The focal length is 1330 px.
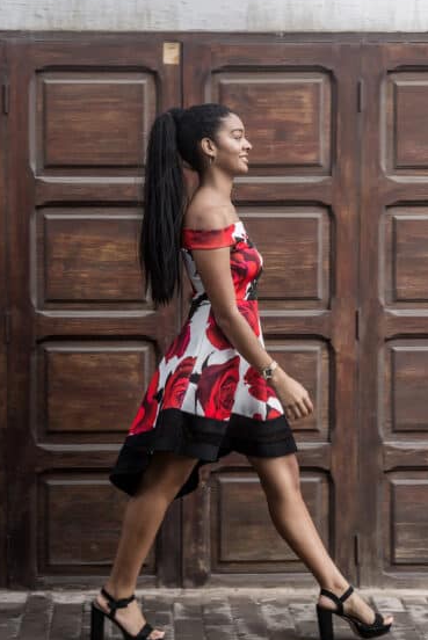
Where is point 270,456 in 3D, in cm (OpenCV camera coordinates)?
(21, 51, 498)

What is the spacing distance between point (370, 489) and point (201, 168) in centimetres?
177

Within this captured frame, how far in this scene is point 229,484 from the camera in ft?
19.2

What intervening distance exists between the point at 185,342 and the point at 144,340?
2.94 ft

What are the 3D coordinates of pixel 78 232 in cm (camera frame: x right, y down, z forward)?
(-59, -38, 574)

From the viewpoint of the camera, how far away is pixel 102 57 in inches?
223

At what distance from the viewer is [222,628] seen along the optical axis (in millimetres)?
5330

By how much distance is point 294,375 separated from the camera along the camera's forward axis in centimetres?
581

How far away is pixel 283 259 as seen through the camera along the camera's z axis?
19.0 ft

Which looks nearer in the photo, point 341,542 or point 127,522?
point 127,522

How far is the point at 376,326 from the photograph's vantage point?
581cm

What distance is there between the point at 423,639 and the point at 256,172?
206cm

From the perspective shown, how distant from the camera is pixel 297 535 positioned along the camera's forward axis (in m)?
5.00

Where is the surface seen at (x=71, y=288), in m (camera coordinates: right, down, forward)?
(-0.62, -0.14, 5.75)

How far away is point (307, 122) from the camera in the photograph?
5.73 meters

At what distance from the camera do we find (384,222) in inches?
228

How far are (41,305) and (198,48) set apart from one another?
4.25 feet

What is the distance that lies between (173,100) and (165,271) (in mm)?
1092

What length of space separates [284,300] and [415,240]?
2.06 feet
